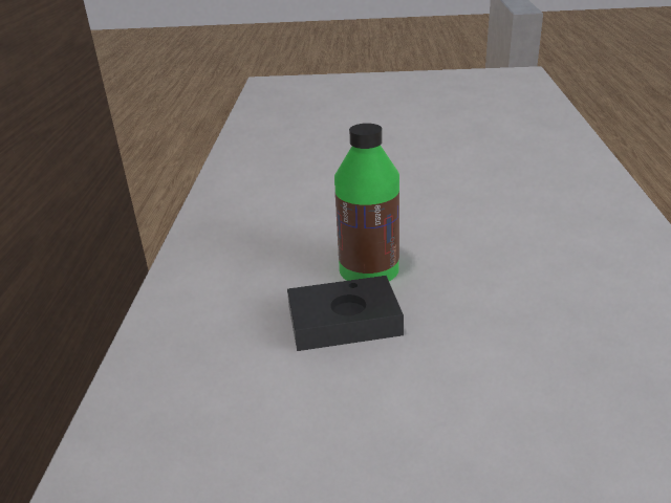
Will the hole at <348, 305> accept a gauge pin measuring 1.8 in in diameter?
No

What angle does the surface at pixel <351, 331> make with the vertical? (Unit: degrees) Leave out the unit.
0

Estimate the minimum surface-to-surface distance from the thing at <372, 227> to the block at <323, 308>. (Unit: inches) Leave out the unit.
0.7

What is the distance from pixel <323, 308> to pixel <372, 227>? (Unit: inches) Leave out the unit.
3.6

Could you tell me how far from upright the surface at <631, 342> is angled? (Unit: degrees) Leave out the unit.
90

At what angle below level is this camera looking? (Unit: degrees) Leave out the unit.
32

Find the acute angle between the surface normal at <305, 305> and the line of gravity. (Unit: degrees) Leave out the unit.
0

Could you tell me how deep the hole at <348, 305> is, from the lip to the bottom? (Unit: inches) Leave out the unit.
0.4

